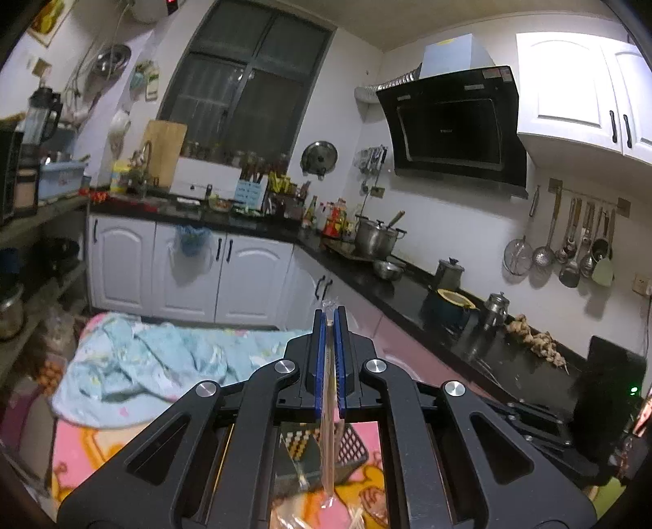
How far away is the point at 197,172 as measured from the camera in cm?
156.6

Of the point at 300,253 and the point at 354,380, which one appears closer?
the point at 354,380

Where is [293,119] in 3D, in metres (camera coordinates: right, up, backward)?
(-0.270, 1.149, -1.830)

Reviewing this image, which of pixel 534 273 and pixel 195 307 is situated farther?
pixel 195 307

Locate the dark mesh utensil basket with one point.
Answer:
[315, 453]

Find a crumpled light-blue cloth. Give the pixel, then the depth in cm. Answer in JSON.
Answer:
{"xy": [155, 366], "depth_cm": 40.3}

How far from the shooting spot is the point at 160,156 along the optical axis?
53.59 inches

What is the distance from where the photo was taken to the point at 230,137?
5.506 ft

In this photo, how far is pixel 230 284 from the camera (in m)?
1.402

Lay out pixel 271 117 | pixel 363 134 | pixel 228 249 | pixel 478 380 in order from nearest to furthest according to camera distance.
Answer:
1. pixel 478 380
2. pixel 228 249
3. pixel 271 117
4. pixel 363 134

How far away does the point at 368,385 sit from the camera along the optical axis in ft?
0.235

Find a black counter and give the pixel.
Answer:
(408,285)

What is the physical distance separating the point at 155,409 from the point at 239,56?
2.284 m

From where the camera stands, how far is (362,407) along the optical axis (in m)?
0.064

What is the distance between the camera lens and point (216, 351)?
1.647 ft

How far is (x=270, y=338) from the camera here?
2.311 feet

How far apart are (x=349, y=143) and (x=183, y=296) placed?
5.711 ft

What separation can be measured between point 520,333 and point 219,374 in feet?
3.146

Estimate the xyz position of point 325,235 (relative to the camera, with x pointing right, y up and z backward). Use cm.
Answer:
(-0.2, 16.2, -171.8)

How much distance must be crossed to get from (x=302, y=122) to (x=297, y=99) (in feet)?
0.830
